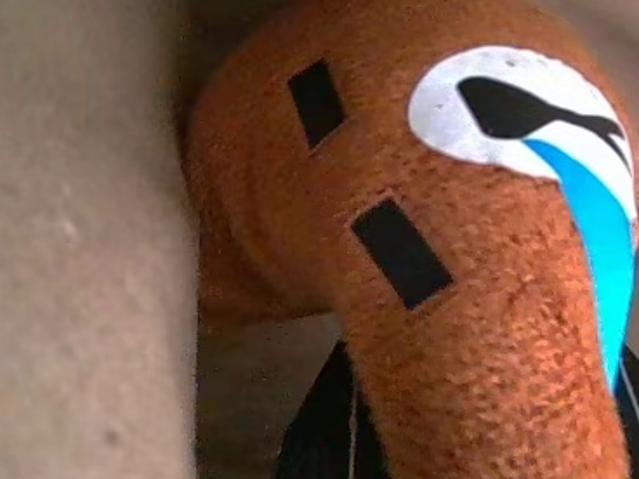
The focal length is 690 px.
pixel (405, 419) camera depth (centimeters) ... 6.0
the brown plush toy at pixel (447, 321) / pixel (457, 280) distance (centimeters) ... 0.4
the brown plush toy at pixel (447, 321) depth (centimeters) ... 6.0
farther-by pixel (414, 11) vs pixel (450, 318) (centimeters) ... 2.1
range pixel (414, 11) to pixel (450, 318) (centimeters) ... 4.1
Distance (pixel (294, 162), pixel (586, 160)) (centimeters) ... 3.2
